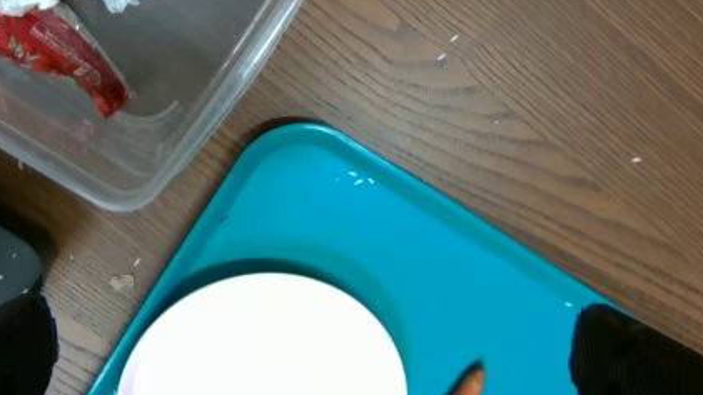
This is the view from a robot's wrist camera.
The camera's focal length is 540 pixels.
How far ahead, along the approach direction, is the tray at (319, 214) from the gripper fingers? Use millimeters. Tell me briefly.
The tray at (319, 214) is 228 millimetres ahead.
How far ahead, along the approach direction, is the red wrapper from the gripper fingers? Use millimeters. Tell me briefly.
The red wrapper is 214 millimetres ahead.
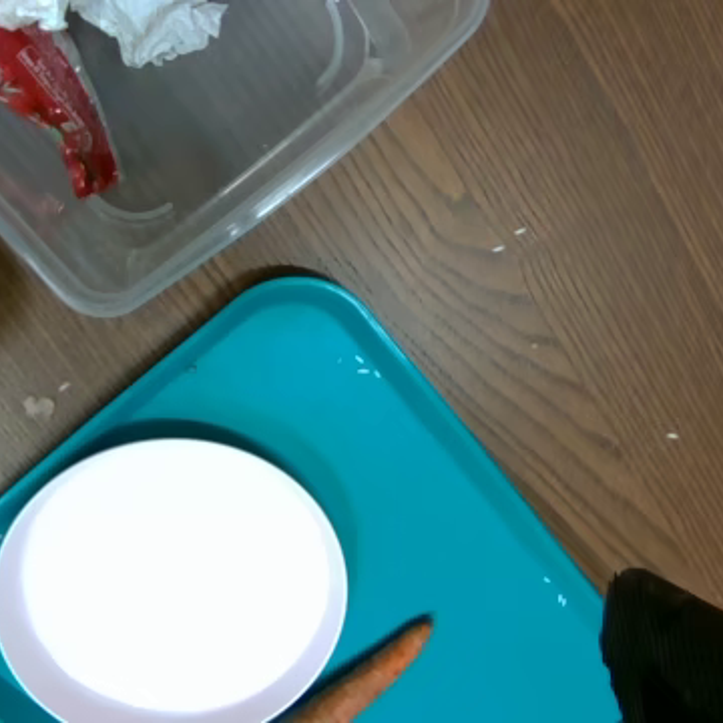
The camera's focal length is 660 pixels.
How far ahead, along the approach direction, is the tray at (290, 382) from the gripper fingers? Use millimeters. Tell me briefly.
The tray at (290, 382) is 237 millimetres ahead.
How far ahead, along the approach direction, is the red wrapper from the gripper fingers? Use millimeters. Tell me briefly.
The red wrapper is 225 millimetres ahead.
